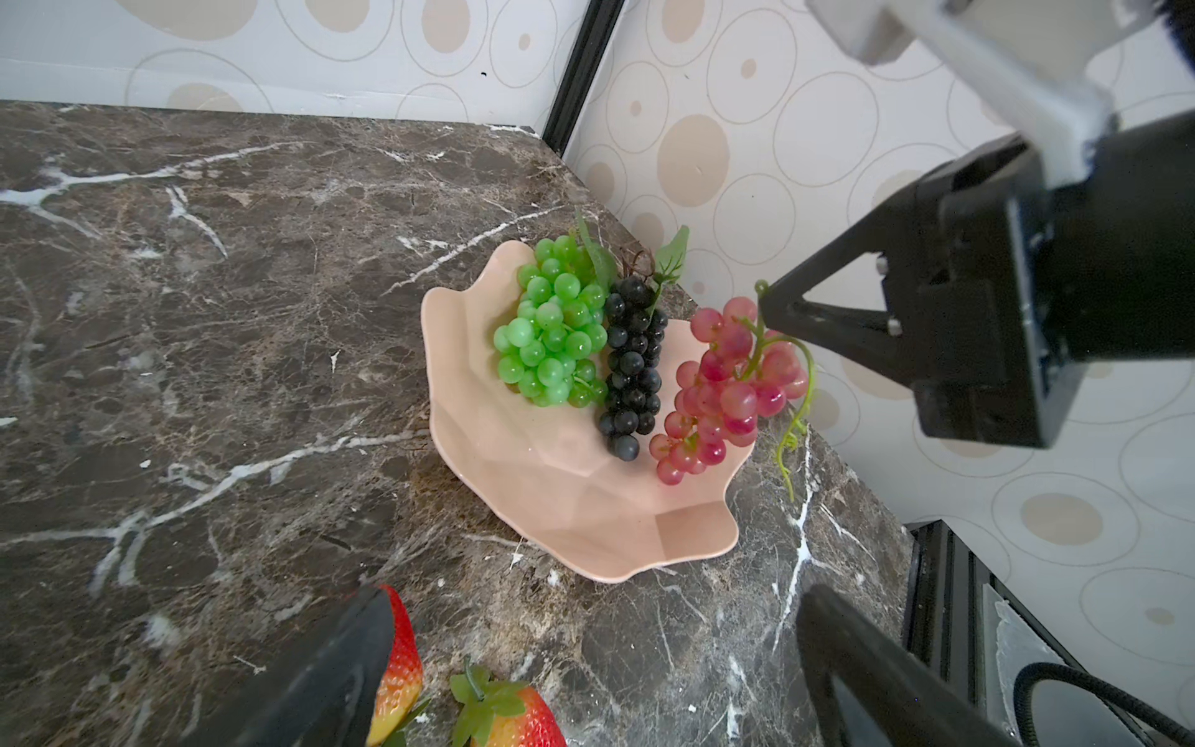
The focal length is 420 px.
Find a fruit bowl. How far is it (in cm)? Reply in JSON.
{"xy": [587, 504], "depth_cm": 28.8}
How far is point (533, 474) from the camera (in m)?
0.286
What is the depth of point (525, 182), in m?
0.524
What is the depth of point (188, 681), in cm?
17.4
